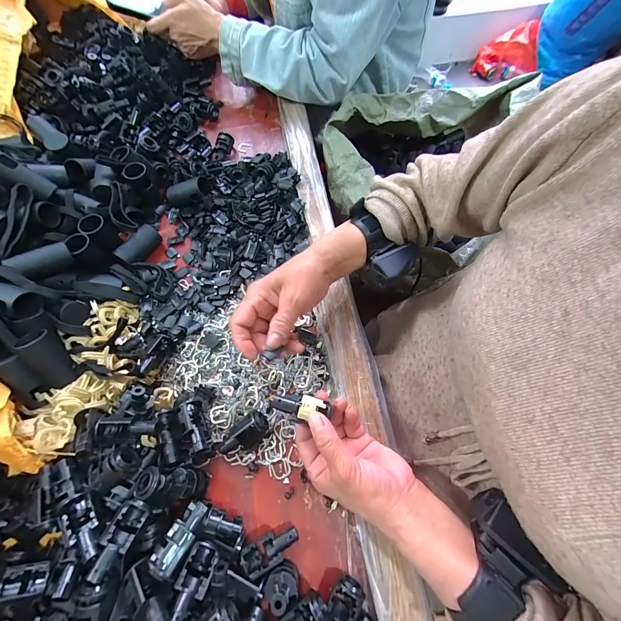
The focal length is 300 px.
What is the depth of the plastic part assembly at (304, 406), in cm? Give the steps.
Edge pixels: (270, 406), (332, 409)
Actual span ≈ 5.6 cm
Span in pixels = √((332 - 270)² + (409 - 406)²) = 62 px
Distance = focal length · actual span / span in pixels = 300 · 5.6 / 62 = 27.1 cm
